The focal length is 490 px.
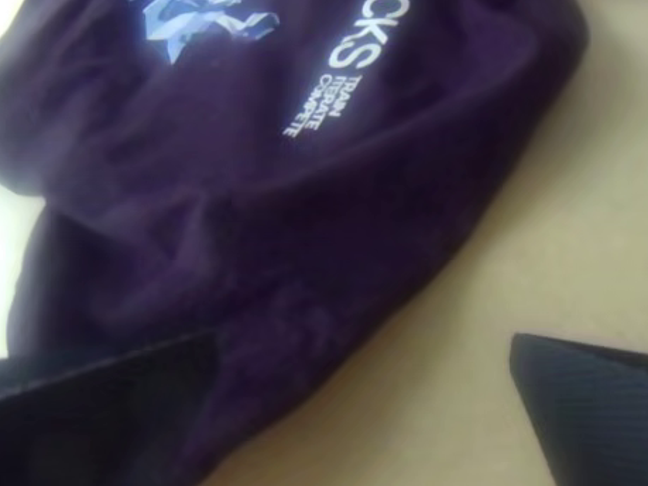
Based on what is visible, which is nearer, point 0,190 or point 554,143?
point 554,143

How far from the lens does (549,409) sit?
0.287 feet

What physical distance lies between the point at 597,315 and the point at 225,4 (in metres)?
0.297

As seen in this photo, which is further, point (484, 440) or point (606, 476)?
point (484, 440)

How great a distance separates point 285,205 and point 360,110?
58 millimetres

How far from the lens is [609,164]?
185 mm

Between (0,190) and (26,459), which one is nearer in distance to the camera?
(26,459)

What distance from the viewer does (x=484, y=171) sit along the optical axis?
0.189m

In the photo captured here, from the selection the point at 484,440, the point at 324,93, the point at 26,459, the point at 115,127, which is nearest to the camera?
the point at 26,459

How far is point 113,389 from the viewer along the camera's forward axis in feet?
0.234

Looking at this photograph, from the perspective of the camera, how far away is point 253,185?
0.200 metres

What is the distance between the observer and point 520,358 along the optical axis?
0.333 feet

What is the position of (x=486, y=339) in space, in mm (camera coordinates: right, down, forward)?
(61, 37, 174)

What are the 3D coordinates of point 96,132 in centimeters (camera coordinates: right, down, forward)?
(-14.4, -6.8, 27.6)

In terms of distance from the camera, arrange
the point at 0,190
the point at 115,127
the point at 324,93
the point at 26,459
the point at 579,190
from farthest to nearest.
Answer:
1. the point at 0,190
2. the point at 115,127
3. the point at 324,93
4. the point at 579,190
5. the point at 26,459

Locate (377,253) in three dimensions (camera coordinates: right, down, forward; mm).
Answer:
(21, 4, 186)

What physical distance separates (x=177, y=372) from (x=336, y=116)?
0.156 meters

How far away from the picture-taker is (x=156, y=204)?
220 millimetres

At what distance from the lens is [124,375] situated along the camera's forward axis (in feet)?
0.243

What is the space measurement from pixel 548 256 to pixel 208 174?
0.154m

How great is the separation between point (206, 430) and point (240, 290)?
0.181ft

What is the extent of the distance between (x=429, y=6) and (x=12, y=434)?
26.4 centimetres

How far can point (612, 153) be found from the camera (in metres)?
0.187
